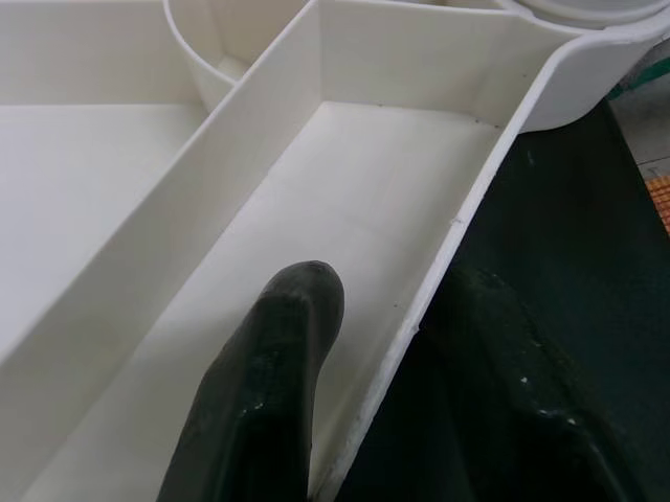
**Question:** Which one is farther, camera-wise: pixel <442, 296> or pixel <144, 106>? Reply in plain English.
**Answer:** Pixel <144, 106> is further.

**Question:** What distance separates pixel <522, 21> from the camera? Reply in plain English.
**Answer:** 4.7 in, roughly.

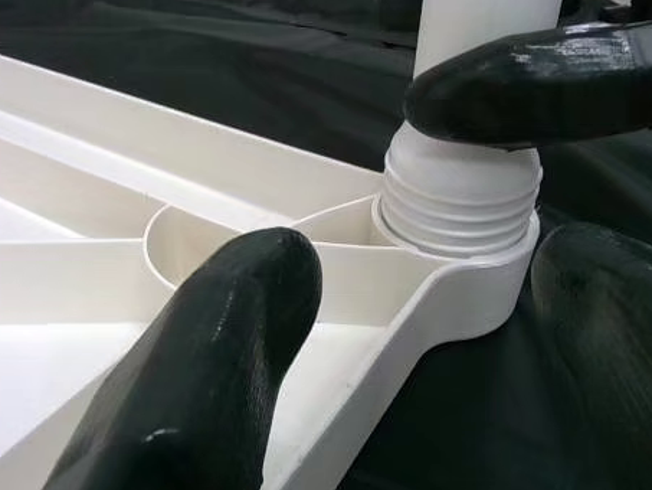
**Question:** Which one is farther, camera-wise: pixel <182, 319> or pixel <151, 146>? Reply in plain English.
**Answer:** Pixel <151, 146> is further.

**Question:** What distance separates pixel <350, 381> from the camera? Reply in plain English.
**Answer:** 5.5 in, roughly.

